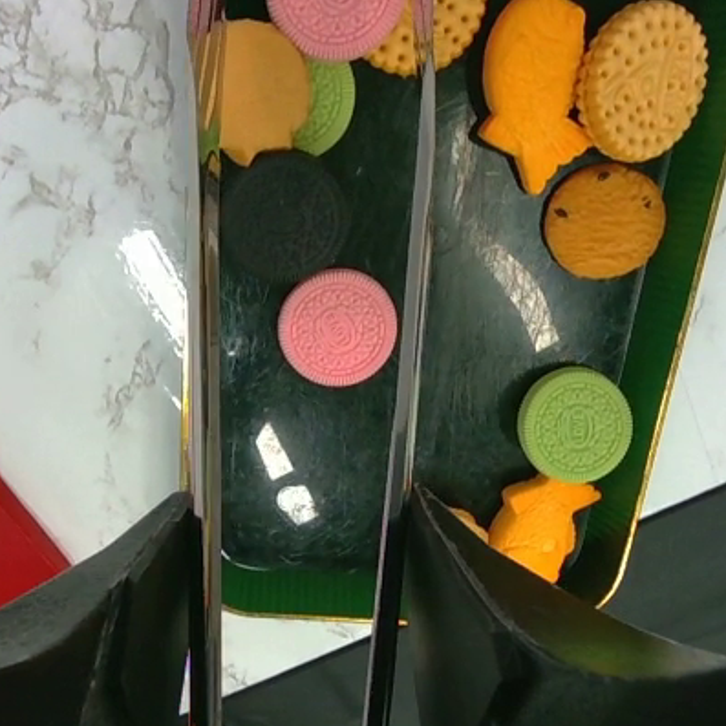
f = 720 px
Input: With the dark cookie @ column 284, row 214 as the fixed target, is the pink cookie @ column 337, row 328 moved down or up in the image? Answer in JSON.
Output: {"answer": "up"}
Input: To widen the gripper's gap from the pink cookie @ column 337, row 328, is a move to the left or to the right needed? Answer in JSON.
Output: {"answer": "left"}
